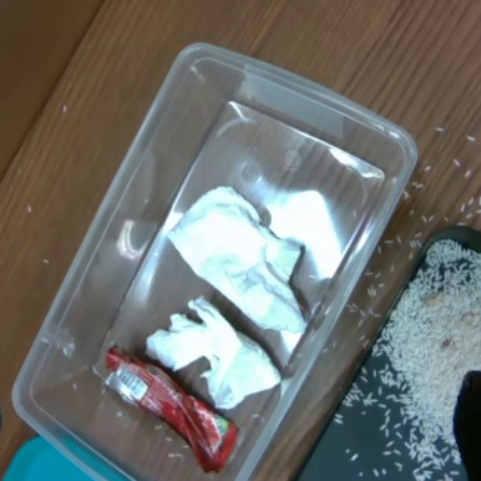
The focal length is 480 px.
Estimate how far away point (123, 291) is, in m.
0.449
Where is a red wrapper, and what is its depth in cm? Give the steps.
Location: (137, 379)
Edges: (109, 349), (228, 455)
Apparent size = √((228 - 109)² + (455 - 349)²) = 159 px
Real size ≈ 13.7 cm
Depth = focal length · real size / apparent size = 480 · 13.7 / 159 = 41.4 cm
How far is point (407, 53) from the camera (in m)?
0.403
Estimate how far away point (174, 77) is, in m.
0.354
